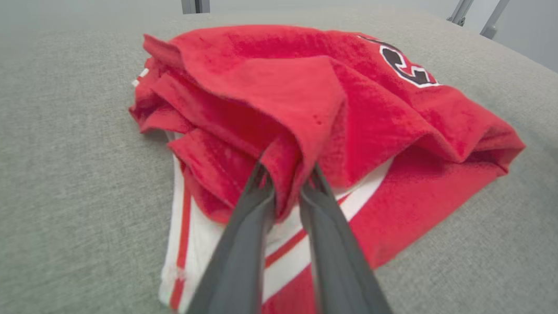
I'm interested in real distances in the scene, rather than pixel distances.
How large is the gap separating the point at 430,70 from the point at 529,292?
0.23 meters

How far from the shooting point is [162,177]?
0.14 meters

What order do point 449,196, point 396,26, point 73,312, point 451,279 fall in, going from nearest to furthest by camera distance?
1. point 73,312
2. point 451,279
3. point 449,196
4. point 396,26

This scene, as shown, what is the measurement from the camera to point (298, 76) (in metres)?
0.12

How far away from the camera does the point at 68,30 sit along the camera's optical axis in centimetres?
23.9

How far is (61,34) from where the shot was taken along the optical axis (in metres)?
0.23

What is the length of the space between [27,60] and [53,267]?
0.18 meters

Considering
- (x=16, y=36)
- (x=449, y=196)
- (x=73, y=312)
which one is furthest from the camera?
(x=16, y=36)

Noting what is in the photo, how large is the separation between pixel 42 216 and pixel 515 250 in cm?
25.4

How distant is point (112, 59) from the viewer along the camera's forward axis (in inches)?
8.15

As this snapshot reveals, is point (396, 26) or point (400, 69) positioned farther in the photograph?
point (396, 26)

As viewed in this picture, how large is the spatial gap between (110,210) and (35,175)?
46 millimetres

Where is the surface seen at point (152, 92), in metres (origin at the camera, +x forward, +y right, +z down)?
(0.139, -0.068, -0.035)

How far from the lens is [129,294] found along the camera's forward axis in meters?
0.11

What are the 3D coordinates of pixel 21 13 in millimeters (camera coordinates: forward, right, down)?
(448, -470, -260)

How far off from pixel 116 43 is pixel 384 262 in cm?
27.1

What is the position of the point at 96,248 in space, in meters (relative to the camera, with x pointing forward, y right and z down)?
(0.115, -0.078, 0.039)

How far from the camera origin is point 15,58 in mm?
199

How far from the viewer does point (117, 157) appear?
144 mm

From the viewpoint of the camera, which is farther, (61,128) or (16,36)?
(16,36)

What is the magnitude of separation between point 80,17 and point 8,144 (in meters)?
0.51

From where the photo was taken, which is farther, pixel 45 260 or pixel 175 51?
pixel 175 51

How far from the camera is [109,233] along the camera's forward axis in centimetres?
12.0
